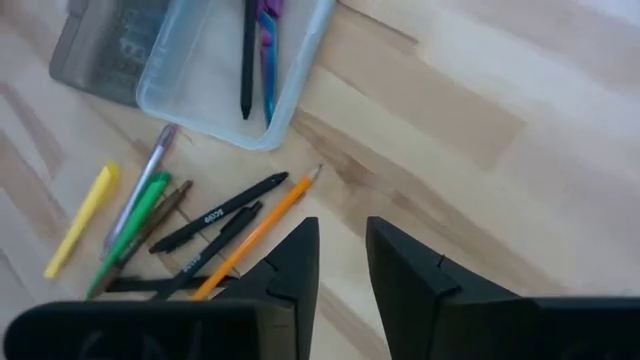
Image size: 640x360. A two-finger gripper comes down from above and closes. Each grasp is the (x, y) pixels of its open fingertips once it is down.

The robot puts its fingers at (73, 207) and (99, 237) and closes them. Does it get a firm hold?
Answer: Yes

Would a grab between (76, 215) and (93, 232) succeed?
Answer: Yes

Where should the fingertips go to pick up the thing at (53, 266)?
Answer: [[70, 207], [105, 233]]

